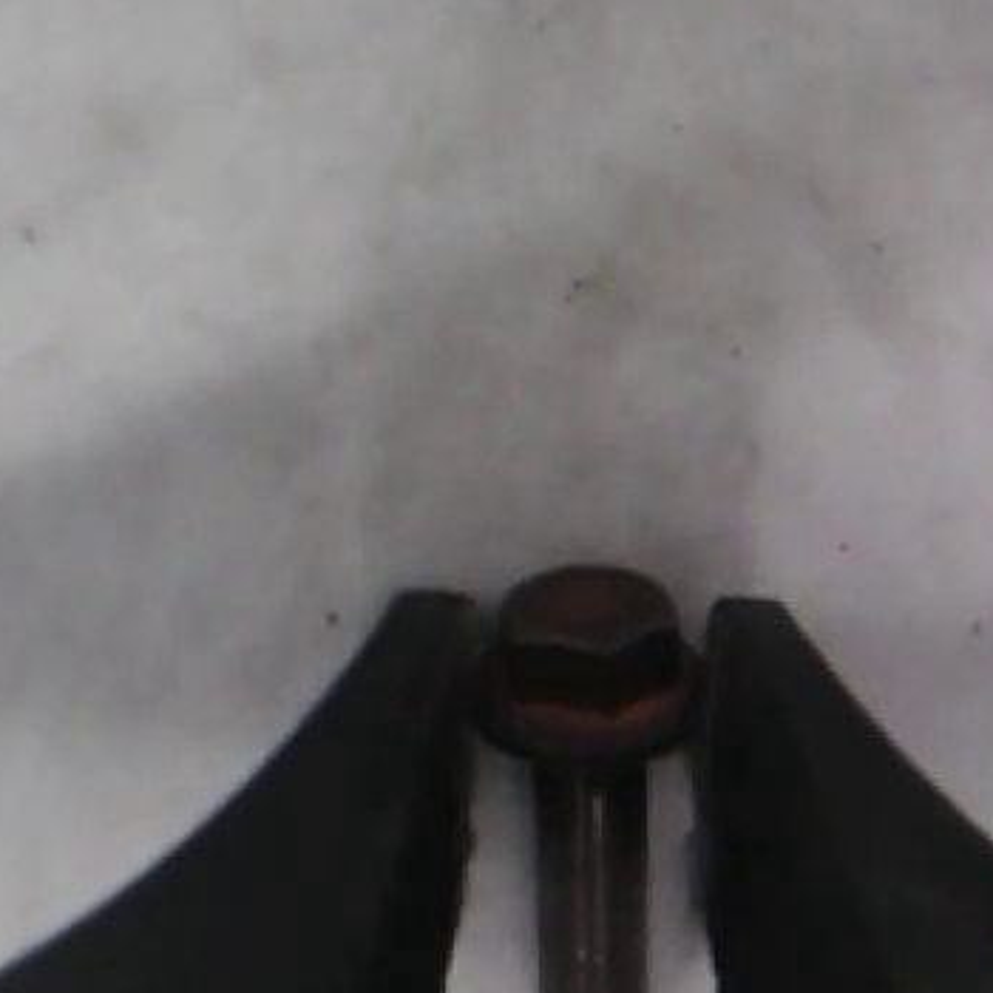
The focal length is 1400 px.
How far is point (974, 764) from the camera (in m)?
0.132
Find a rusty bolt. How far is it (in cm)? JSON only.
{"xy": [591, 665], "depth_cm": 10.7}
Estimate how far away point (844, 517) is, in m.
0.124
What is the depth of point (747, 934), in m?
0.096
